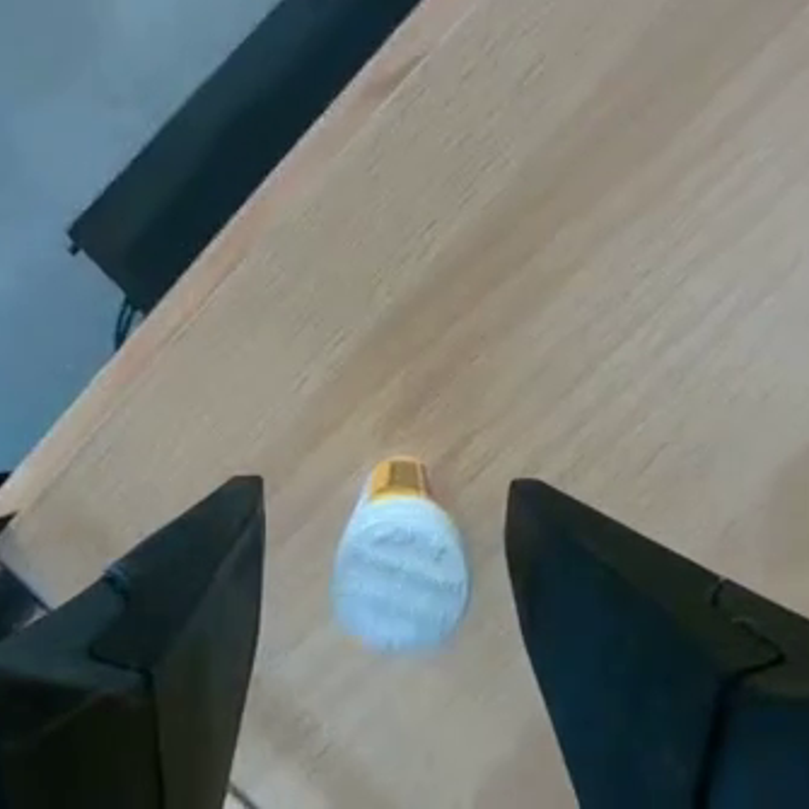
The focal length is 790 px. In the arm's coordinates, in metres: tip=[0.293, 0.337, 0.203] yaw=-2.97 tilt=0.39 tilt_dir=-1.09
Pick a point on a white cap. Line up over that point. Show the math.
White cap: at (394, 571)
Spot straight below the gripper: (400, 517)
Gap right in the picture: about 0.000 m
Gap up in the picture: about -0.006 m
Picture right, in the arm's axes = (cos(yaw), sin(yaw)) = (cos(-2.97), sin(-2.97)) = (-0.985, -0.171)
Picture up, in the arm's axes = (-sin(yaw), cos(yaw)) = (0.171, -0.985)
Move = gap right * picture right + gap up * picture up = 0.000 * (-0.985, -0.171) + (-0.006) * (0.171, -0.985) = (-0.001, 0.006) m
Goal = tip + move = (0.293, 0.337) + (-0.001, 0.006) = (0.292, 0.343) m
Distance to move = sqrt((-0.001)^2 + 0.006^2) = 0.006 m
Lined up already (within 0.02 m)? 0.006 < 0.02, so yes
